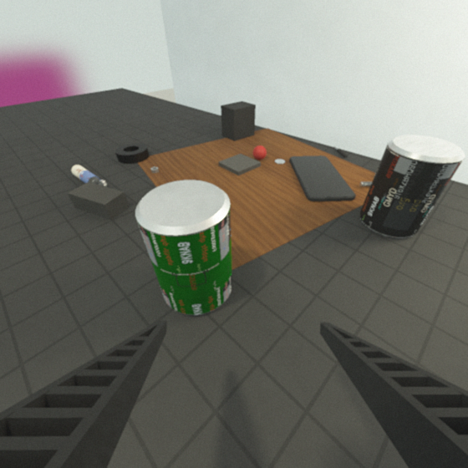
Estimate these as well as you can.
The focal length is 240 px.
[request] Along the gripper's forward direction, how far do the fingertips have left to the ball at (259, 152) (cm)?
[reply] approx. 37 cm
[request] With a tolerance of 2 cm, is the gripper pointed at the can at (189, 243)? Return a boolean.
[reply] false
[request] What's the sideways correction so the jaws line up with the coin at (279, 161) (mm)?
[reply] 99 mm right
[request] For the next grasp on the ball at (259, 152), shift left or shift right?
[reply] right
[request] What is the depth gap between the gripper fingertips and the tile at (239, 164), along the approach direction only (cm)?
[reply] approx. 36 cm
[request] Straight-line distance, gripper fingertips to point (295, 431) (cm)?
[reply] approx. 11 cm
